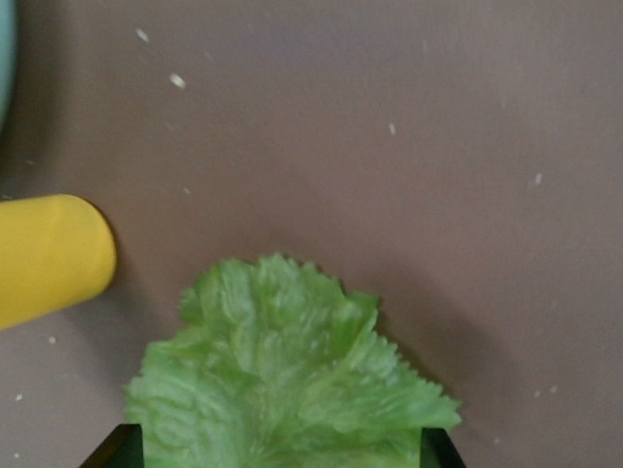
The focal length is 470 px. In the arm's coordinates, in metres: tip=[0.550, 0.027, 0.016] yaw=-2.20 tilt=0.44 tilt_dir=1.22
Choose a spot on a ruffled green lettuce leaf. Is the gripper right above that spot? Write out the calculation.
Ruffled green lettuce leaf: pixel (282, 420)
Going straight down, the gripper lands at: (293, 427)
Error right in the image ≈ -0.005 m
Error up in the image ≈ 0.001 m
Image right, in the arm's axes = (cos(yaw), sin(yaw)) = (cos(-2.20), sin(-2.20)) = (-0.589, -0.808)
Image up, in the arm's axes = (-sin(yaw), cos(yaw)) = (0.808, -0.589)
Move = error right × image right + error up × image up = -0.005 × (-0.589, -0.808) + 0.001 × (0.808, -0.589) = (0.004, 0.003) m
Goal = tip + move = (0.550, 0.027) + (0.004, 0.003) = (0.554, 0.030) m
Length of the move = √(0.004² + 0.003²) = 0.005 m
Lined up (within 0.02 m)? 0.005 < 0.02, so yes
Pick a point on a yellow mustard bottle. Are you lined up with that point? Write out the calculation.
Yellow mustard bottle: pixel (7, 270)
Going straight down, the gripper lands at: (293, 427)
Error right in the image ≈ -0.087 m
Error up in the image ≈ 0.058 m
Image right, in the arm's axes = (cos(yaw), sin(yaw)) = (cos(-2.20), sin(-2.20)) = (-0.589, -0.808)
Image up, in the arm's axes = (-sin(yaw), cos(yaw)) = (0.808, -0.589)
Move = error right × image right + error up × image up = -0.087 × (-0.589, -0.808) + 0.058 × (0.808, -0.589) = (0.098, 0.036) m
Goal = tip + move = (0.550, 0.027) + (0.098, 0.036) = (0.648, 0.063) m
Length of the move = √(0.098² + 0.036²) = 0.104 m
Lined up (within 0.02 m)? 0.104 ≥ 0.02, so no
